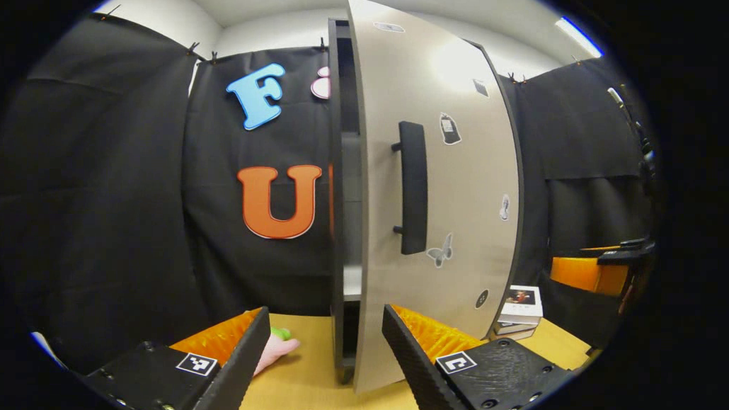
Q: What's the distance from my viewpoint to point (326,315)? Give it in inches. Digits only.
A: 29.3
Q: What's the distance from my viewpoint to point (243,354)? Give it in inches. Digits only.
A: 3.0
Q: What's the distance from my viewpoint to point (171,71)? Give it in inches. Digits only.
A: 18.1
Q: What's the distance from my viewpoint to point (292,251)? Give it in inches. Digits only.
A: 28.4
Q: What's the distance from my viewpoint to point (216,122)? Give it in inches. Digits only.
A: 26.8
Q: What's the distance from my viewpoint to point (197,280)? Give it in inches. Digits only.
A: 26.4
